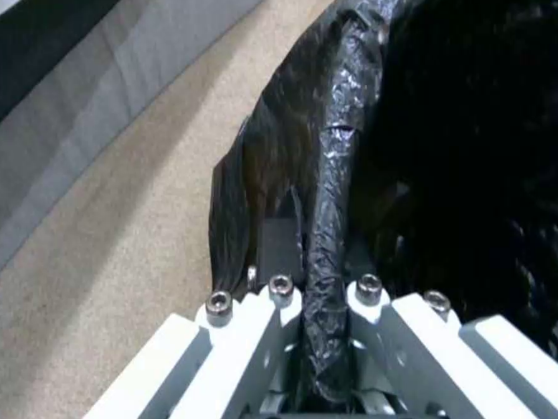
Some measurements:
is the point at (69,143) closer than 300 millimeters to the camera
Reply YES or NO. NO
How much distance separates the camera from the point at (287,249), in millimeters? 106 millimeters
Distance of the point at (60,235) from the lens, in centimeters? 47.2 centimeters
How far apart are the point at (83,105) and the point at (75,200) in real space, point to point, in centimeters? 11.6 centimeters
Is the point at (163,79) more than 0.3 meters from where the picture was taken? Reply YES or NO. YES
